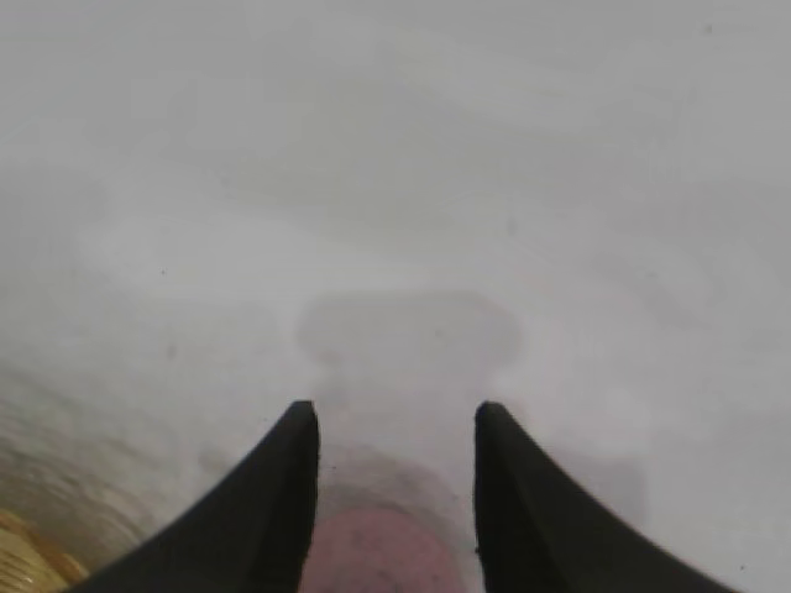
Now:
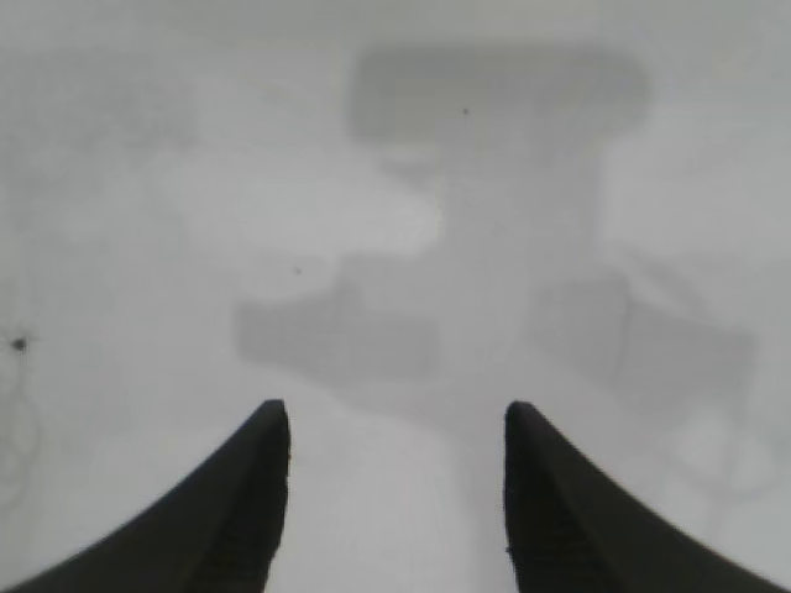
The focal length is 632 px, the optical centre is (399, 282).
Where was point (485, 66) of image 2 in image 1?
[763, 347]
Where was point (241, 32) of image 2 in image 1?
[460, 192]
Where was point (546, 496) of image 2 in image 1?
on the gripper
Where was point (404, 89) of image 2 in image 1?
[652, 340]
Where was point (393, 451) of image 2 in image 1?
out of view
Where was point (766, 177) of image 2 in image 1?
out of view
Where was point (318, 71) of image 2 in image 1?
[546, 276]
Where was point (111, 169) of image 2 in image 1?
[242, 310]
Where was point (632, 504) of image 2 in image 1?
on the gripper
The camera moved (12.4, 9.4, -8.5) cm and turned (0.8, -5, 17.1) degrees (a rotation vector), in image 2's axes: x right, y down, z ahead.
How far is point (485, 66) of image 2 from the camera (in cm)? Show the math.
Match in image 1: (763, 347)
Lens distortion: small
Corrected for the turn = (763, 347) rotated by (-0.8, 5, -17.1) degrees = (845, 235)
Disparity in x = 845 - 485 = 360 px
Pixels from centre = 845 - 399 = 446 px
Depth = (focal length * move right - pixels from centre * move ahead) / disparity = (632 * 12.4 - 446 * (-8.5)) / 360 = (7836.8 - (-3791)) / 360 = 11627.8 / 360 = 32.3 cm
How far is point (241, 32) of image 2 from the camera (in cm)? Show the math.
Match in image 1: (460, 192)
Lens distortion: small
Corrected for the turn = (460, 192) rotated by (-0.8, 5, -17.1) degrees = (487, 178)
Disparity in x = 487 - 241 = 246 px
Pixels from centre = 487 - 399 = 88 px
Depth = (focal length * move right - pixels from centre * move ahead) / disparity = (632 * 12.4 - 88 * (-8.5)) / 246 = (7836.8 - (-748)) / 246 = 8584.8 / 246 = 34.9 cm
